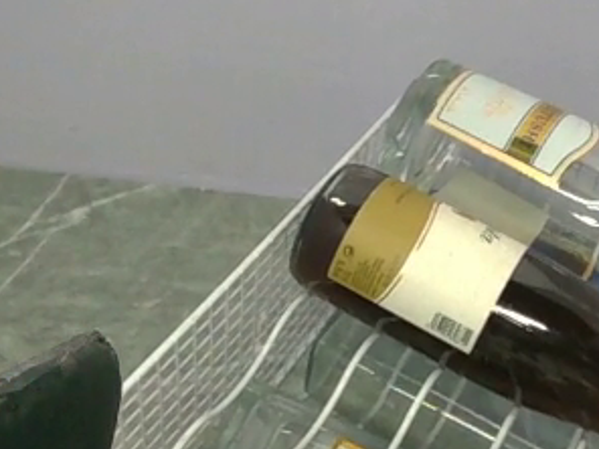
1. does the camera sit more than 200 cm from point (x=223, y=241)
No
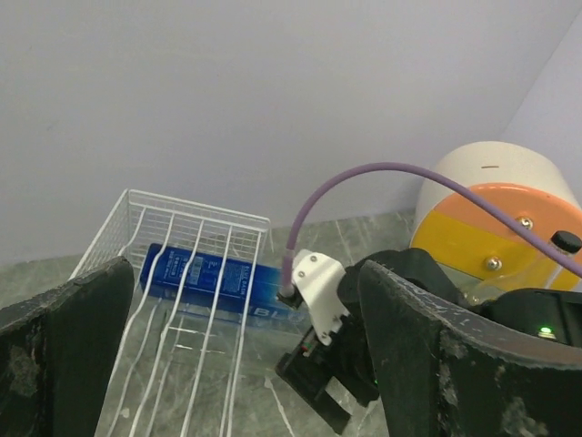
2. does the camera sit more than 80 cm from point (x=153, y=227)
No
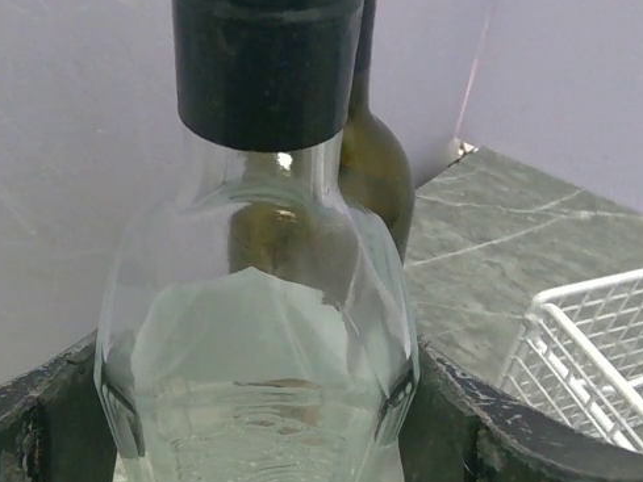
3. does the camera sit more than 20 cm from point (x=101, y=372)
No
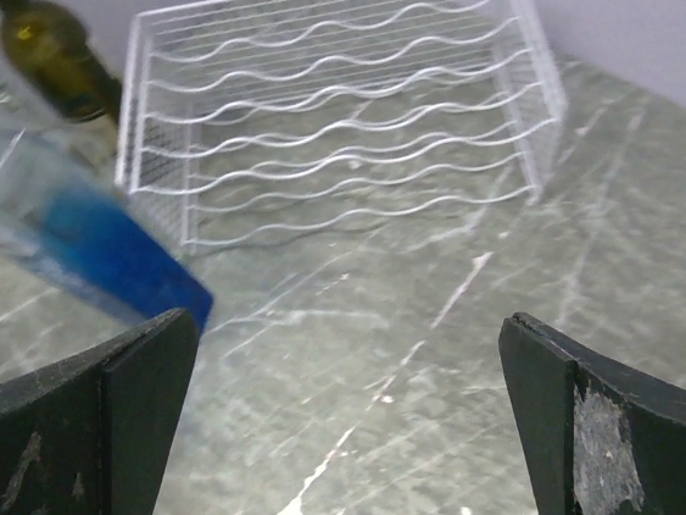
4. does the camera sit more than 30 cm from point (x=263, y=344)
Yes
